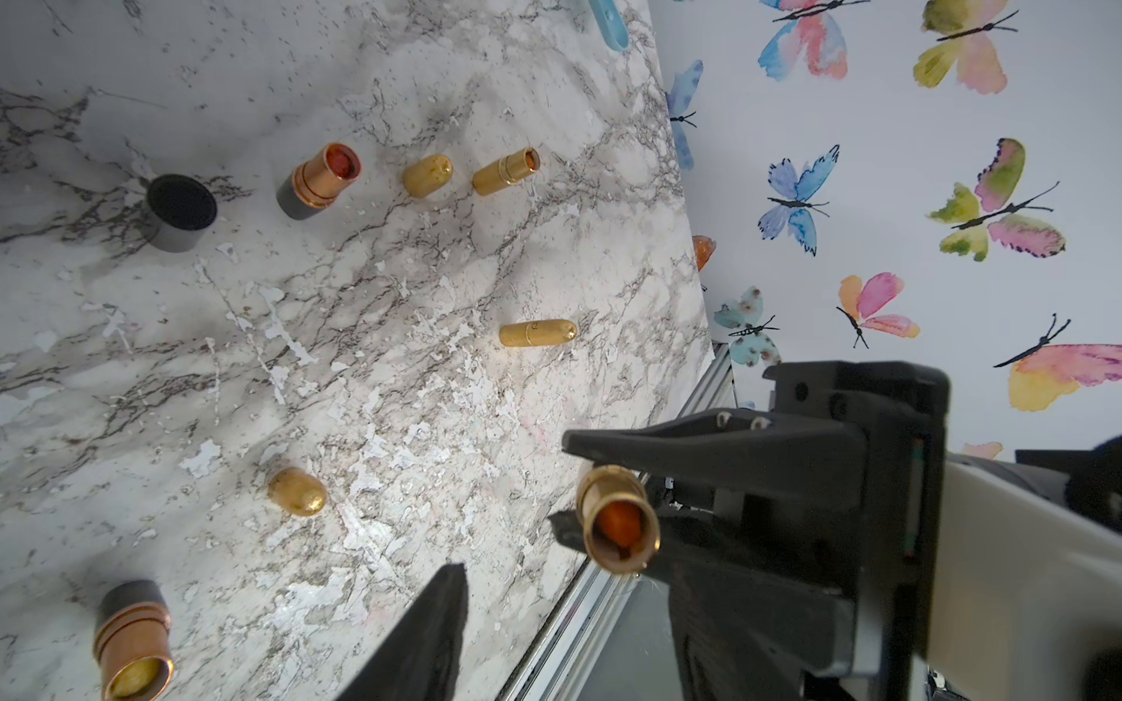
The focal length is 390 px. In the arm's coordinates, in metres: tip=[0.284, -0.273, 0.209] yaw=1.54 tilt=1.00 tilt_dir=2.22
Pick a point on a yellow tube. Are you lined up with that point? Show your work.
Yellow tube: pixel (132, 643)
Going straight down, the gripper lands at: (317, 485)
Offset right in the picture: about -0.062 m
Offset up in the picture: about -0.039 m
Picture right, in the arm's axes = (cos(yaw), sin(yaw)) = (cos(1.54), sin(1.54)) = (0.031, 1.000)
Picture up, in the arm's axes = (-sin(yaw), cos(yaw)) = (-1.000, 0.031)
Move = offset right * picture right + offset up * picture up = -0.062 * (0.031, 1.000) + (-0.039) * (-1.000, 0.031) = (0.037, -0.063) m
Target = tip + move = (0.284, -0.273) + (0.037, -0.063) = (0.321, -0.336) m
Distance to move = sqrt(0.037^2 + (-0.063)^2) = 0.073 m
Lined up (within 0.02 m)? 0.073 >= 0.02, so no
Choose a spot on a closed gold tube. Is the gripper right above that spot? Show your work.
Closed gold tube: pixel (537, 333)
Going straight down, the gripper lands at: (317, 485)
Offset right in the picture: about 0.138 m
Offset up in the picture: about 0.086 m
Picture right, in the arm's axes = (cos(yaw), sin(yaw)) = (cos(1.54), sin(1.54)) = (0.031, 1.000)
Picture up, in the arm's axes = (-sin(yaw), cos(yaw)) = (-1.000, 0.031)
Move = offset right * picture right + offset up * picture up = 0.138 * (0.031, 1.000) + 0.086 * (-1.000, 0.031) = (-0.082, 0.141) m
Target = tip + move = (0.284, -0.273) + (-0.082, 0.141) = (0.202, -0.132) m
Distance to move = sqrt((-0.082)^2 + 0.141^2) = 0.163 m
Lined up (within 0.02 m)? 0.163 >= 0.02, so no
